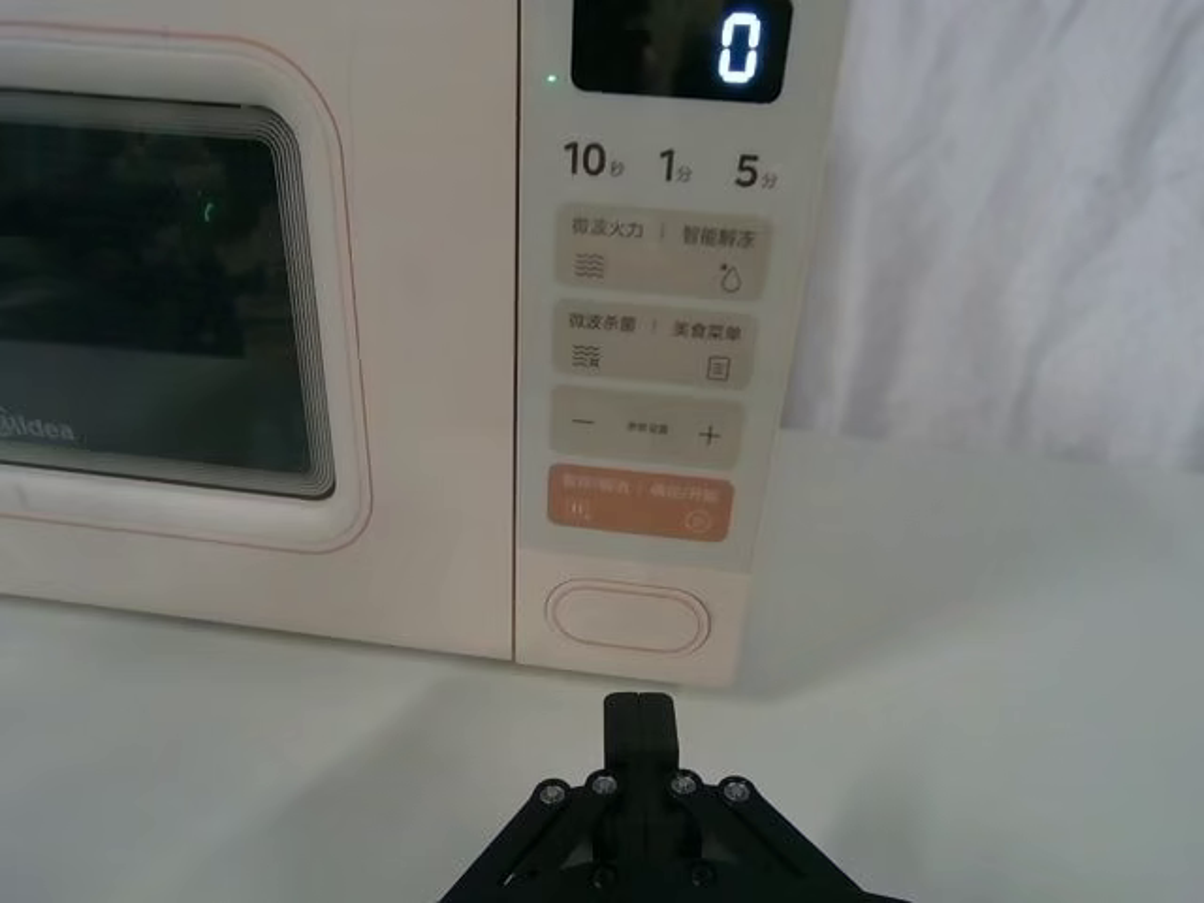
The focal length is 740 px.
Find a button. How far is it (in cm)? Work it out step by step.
Pixel: (631, 617)
Opposite edges: (547, 608), (710, 626)
Apparent span = sqrt((710 - 547)^2 + (626 - 608)^2) = 164 px
True span ≈ 5.6 cm
Distance from the camera = focal length * true span / apparent span = 740 * 5.6 / 164 = 25.3 cm
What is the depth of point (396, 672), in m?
0.283
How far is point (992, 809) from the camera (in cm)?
24.6
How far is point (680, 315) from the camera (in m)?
0.206
